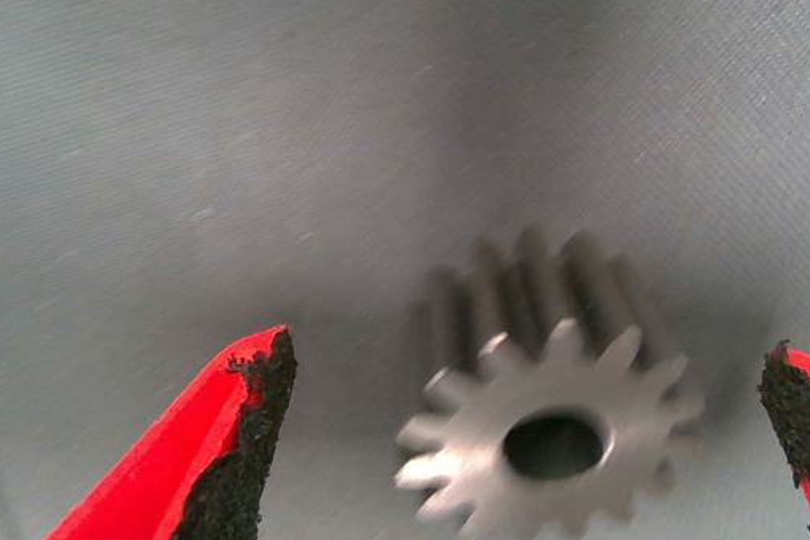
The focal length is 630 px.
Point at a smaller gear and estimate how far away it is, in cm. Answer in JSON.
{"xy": [550, 422], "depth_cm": 8.6}
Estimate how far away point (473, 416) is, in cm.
8.2
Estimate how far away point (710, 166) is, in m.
0.10
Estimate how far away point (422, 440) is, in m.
0.08
